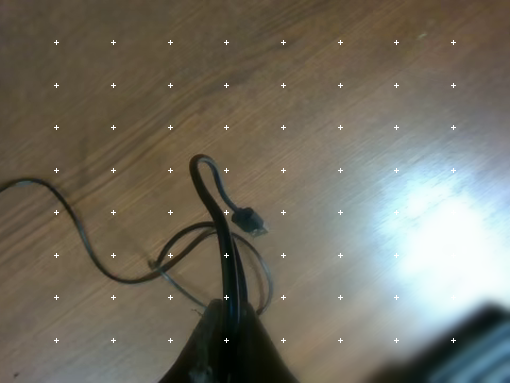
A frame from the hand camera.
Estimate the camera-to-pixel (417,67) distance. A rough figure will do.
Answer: ~316 mm
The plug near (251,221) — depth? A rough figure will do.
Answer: ~310 mm
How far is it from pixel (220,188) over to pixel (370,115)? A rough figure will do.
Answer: ~150 mm
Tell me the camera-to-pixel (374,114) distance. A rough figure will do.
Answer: ~316 mm
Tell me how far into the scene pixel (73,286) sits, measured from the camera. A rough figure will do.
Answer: ~305 mm
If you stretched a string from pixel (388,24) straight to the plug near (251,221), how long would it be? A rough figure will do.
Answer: ~212 mm
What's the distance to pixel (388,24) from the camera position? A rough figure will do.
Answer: ~309 mm
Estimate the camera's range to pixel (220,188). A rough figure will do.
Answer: ~309 mm
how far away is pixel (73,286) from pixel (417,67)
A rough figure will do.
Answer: ~368 mm
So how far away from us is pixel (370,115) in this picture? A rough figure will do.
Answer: ~316 mm
